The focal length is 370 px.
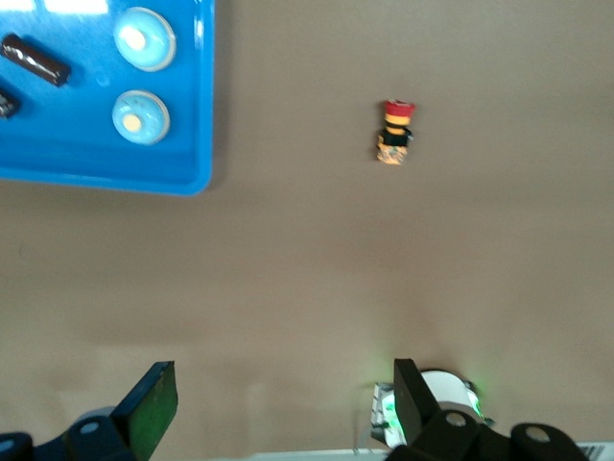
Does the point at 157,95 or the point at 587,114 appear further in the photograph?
the point at 587,114

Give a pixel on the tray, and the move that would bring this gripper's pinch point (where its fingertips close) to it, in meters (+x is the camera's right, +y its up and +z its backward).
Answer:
(204, 106), offset (-0.115, 0.212, -0.283)

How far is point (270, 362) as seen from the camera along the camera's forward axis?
2.231 ft

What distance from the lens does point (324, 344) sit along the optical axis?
0.666 meters

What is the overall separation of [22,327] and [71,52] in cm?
46.3

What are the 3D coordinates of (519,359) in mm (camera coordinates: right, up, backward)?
(405, -246, -709)

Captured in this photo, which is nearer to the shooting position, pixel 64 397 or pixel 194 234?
pixel 194 234

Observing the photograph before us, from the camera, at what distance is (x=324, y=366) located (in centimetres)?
69.0

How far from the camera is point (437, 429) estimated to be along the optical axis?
10.1 cm

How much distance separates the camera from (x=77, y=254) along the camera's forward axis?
0.565 m

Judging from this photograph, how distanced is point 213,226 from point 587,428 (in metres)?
0.913

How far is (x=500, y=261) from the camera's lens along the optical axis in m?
0.605

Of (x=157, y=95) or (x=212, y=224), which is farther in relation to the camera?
(x=212, y=224)

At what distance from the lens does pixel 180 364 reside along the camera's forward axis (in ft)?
2.206

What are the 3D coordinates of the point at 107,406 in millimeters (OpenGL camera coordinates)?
(-390, -338, -712)

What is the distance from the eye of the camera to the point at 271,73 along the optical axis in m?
0.463

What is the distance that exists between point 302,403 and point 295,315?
8.74 inches

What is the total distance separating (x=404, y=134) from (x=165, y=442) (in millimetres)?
762

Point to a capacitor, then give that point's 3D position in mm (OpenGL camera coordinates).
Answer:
(35, 60), at (-313, 197, -422)
